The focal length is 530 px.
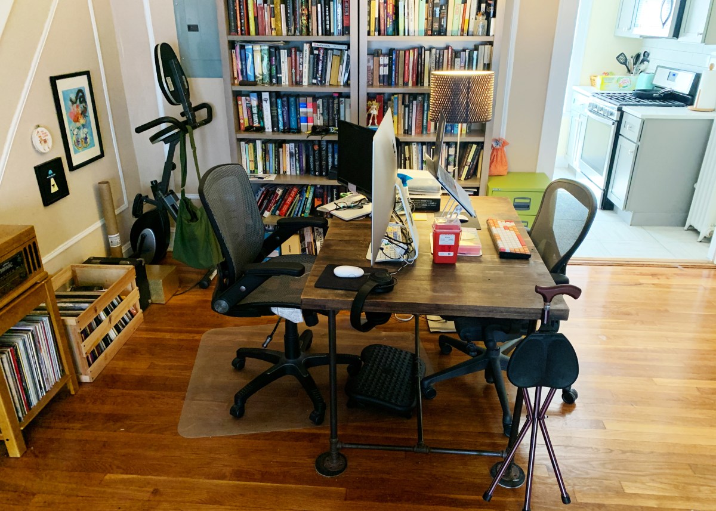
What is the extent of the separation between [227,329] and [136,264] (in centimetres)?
67

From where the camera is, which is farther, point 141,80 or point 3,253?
point 141,80

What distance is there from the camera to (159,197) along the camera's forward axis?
3508mm

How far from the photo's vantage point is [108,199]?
335 centimetres

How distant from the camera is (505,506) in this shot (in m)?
1.99

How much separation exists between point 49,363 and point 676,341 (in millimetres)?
3270

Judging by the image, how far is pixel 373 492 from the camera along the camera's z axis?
204 centimetres

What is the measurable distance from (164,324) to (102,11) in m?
2.07

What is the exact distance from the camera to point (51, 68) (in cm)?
291

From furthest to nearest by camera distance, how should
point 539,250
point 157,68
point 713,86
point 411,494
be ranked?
point 713,86, point 157,68, point 539,250, point 411,494

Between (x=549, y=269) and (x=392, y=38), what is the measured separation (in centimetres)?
183

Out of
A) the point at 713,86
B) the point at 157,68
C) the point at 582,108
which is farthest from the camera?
the point at 582,108

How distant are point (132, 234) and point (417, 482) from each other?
103 inches

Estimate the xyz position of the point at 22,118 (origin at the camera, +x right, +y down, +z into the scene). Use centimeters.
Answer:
(-171, -70, 270)

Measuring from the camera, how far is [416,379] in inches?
101

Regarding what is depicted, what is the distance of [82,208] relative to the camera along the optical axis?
3.26 m

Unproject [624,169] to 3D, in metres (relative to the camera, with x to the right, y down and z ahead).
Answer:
(2.29, -0.74, 4.53)

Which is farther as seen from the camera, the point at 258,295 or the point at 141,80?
the point at 141,80

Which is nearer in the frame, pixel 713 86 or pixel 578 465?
pixel 578 465

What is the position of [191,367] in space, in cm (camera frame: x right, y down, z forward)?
(-88, 59, 279)

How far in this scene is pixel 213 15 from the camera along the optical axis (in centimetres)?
356

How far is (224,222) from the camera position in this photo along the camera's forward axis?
224 cm

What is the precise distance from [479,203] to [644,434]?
1.34m
